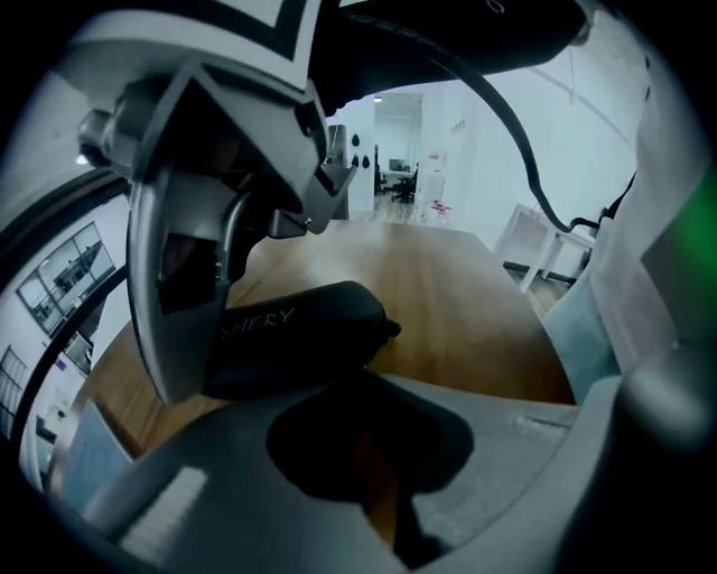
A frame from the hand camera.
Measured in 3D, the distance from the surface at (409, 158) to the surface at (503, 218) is 3.5 m.
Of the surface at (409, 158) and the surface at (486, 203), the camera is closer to the surface at (486, 203).
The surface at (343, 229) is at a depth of 0.4 m.
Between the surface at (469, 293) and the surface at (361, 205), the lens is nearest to the surface at (469, 293).
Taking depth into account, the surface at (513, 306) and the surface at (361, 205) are 3.7 m apart.
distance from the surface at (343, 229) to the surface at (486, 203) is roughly 1.7 m
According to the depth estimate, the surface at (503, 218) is 1.3 m from the camera.
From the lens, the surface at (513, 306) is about 0.2 m away.
